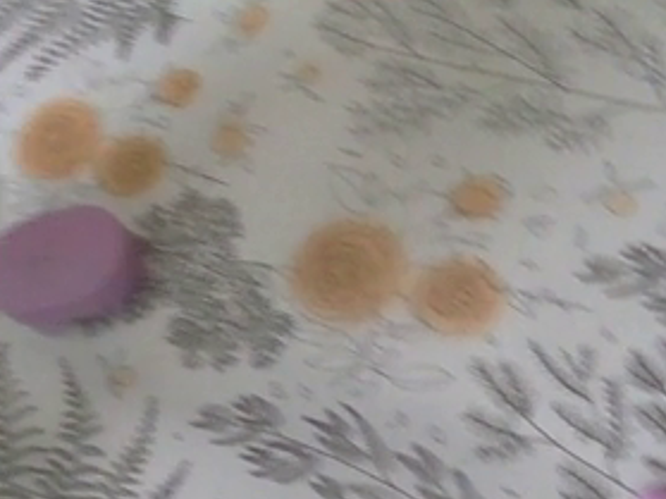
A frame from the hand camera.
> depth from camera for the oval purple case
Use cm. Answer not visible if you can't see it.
34.0 centimeters or so.
